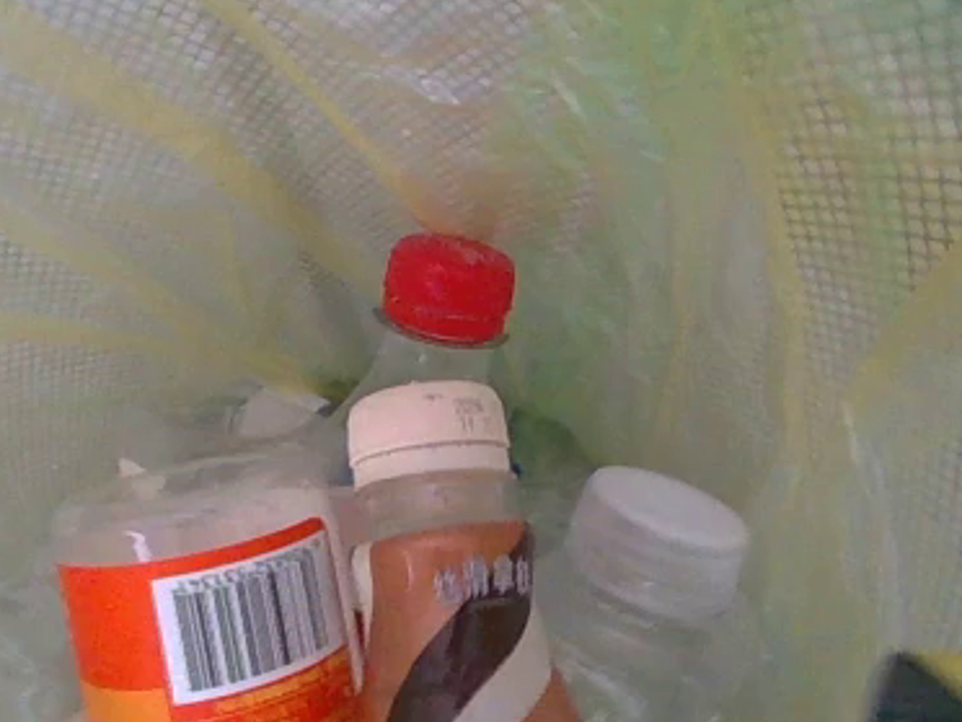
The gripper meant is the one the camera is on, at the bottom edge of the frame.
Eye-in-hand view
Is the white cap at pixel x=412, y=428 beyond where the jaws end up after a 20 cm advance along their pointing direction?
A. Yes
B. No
B

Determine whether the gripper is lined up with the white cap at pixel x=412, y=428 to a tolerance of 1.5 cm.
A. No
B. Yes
A

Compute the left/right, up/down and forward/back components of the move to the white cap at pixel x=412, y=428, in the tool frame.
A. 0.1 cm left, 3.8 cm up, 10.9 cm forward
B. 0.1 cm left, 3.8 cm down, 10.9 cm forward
B

